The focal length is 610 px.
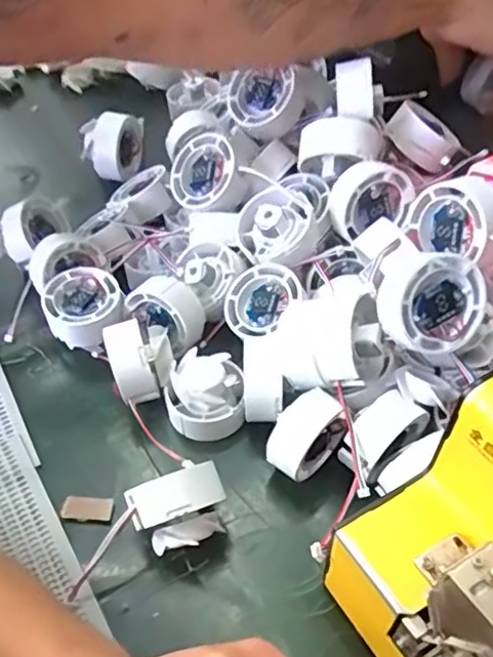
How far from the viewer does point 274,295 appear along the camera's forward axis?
0.421 meters

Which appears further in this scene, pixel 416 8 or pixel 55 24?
pixel 416 8

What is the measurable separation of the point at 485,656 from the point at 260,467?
0.607ft

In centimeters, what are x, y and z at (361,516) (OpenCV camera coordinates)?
(5.3, 8.8, 27.7)

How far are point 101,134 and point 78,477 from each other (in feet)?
1.060

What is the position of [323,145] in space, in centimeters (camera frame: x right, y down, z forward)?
(5.1, -12.0, 45.7)

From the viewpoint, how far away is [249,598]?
1.078 feet

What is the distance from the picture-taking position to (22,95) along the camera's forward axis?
0.712 m

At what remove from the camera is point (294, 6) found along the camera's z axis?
431 mm

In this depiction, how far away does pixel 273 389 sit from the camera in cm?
37.2

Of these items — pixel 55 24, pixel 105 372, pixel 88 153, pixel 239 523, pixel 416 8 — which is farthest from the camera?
pixel 88 153

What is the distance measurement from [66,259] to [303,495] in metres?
0.239

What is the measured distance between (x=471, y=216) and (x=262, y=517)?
20.8cm

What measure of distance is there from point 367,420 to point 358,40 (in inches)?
11.17

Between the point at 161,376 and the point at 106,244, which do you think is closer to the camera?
the point at 161,376

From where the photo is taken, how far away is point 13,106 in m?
0.706

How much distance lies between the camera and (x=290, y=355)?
0.373 metres

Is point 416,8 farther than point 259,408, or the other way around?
point 416,8

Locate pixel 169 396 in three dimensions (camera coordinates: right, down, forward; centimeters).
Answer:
(-5.2, 4.7, 40.4)

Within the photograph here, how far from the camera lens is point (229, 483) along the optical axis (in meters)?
0.378

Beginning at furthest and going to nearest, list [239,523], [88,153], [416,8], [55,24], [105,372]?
[88,153]
[416,8]
[105,372]
[55,24]
[239,523]

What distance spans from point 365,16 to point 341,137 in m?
0.082

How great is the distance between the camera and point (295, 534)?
34.9 cm
